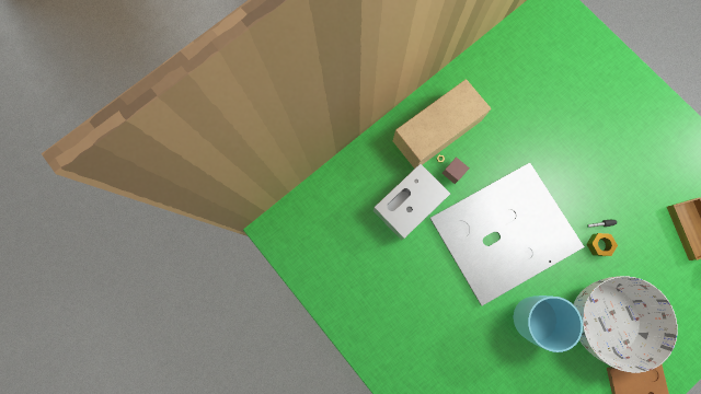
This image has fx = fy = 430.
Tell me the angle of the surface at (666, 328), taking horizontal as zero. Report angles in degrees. 84
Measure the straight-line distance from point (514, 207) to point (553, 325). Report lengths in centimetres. 21.6
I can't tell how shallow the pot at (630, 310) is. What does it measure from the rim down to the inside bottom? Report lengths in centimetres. 6.8
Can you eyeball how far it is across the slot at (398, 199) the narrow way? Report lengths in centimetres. 1.7
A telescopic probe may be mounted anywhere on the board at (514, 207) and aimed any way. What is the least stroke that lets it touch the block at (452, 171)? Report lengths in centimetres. 3.2
